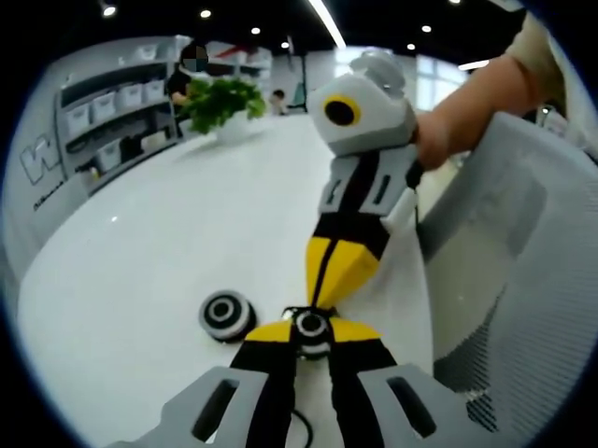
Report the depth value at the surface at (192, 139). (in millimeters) Around 1058 mm.
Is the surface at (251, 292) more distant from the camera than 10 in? No
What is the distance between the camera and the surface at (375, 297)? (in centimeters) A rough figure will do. The depth is 16 cm.
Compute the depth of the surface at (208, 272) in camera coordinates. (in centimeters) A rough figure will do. About 19 cm from the camera.
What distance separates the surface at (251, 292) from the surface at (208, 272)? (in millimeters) I'd say 57 mm.
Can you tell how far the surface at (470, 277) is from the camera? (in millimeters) Around 1136 mm.
